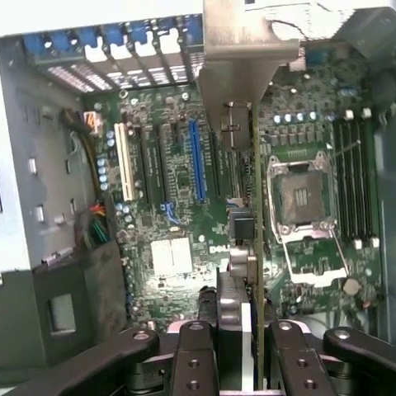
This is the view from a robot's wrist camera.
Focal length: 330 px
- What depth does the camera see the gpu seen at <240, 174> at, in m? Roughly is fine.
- 0.37 m
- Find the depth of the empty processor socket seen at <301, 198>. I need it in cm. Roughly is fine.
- 37 cm
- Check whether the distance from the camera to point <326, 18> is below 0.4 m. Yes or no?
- yes
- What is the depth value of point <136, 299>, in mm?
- 390 mm
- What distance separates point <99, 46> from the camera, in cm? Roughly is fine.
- 27 cm
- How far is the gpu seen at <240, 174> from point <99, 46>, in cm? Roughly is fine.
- 19 cm
